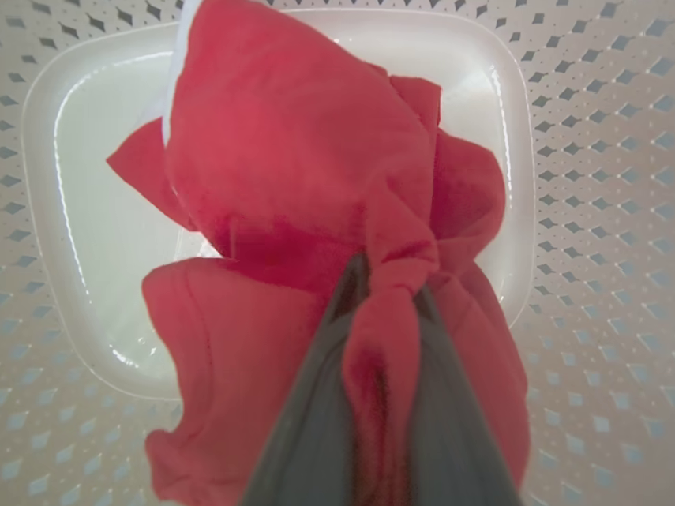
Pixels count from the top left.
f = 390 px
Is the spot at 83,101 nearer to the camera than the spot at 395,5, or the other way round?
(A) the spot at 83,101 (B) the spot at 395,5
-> B
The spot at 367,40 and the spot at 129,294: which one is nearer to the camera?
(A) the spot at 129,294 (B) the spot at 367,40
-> B
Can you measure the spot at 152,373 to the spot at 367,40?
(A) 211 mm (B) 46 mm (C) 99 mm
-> A
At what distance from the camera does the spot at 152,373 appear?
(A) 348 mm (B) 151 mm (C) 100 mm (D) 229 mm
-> D
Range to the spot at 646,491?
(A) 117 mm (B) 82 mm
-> A
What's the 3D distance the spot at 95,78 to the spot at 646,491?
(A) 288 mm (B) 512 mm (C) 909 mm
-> A
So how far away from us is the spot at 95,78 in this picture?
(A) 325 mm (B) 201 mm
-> B
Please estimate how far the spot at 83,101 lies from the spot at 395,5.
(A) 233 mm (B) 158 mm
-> B
